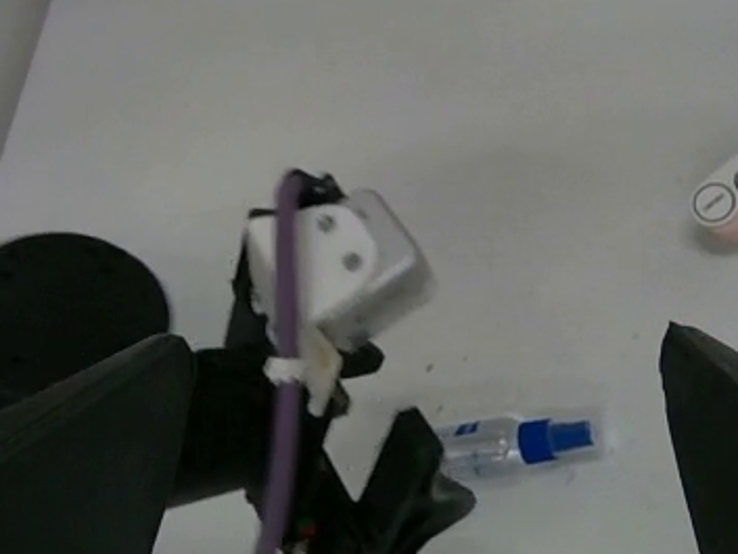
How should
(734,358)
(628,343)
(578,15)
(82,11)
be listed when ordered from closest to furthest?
(734,358)
(628,343)
(578,15)
(82,11)

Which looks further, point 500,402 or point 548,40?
point 548,40

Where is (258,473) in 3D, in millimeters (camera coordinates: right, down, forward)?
(-40, 73, 316)

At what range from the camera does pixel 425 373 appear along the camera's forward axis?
50.8 cm

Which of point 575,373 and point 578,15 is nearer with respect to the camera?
point 575,373

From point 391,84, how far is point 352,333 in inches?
13.14

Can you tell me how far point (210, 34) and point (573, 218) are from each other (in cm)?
38.8

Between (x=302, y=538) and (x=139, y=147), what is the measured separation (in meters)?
0.470

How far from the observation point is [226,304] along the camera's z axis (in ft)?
2.028

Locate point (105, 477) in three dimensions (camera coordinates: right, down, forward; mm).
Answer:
(-36, 27, 119)

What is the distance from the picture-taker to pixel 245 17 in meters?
0.693

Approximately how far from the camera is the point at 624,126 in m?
0.474

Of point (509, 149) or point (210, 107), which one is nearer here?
point (509, 149)

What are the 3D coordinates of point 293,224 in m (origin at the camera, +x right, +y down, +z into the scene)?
(-0.025, -0.018, 0.281)

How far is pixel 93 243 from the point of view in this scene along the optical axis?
0.250 meters

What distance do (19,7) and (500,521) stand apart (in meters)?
0.740

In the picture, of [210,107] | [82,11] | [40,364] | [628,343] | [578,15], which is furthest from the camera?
[82,11]

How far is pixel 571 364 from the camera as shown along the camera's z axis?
457 mm

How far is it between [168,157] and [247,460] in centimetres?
43.9

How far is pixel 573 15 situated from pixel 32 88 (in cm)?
57.0

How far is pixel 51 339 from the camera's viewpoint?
0.745 feet

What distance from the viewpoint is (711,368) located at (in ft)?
0.383

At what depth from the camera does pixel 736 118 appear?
1.435 ft
